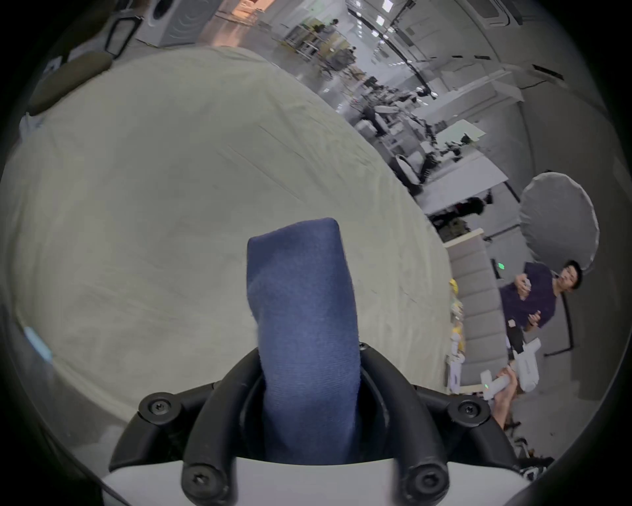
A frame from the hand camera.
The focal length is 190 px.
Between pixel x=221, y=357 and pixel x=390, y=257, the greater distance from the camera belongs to pixel x=390, y=257.
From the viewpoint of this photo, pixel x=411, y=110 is 277 cm away.
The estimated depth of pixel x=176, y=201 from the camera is 20 cm.
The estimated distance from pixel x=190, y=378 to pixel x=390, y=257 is 54 cm.
